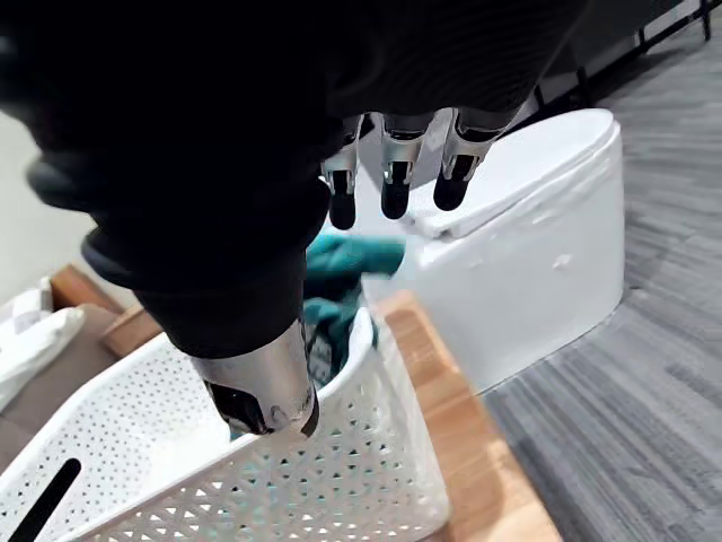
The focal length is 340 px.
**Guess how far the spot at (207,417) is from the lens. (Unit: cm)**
39.1cm

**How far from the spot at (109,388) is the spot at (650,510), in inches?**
29.3in

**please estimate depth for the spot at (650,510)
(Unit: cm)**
49.0cm

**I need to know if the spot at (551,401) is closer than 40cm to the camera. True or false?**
False

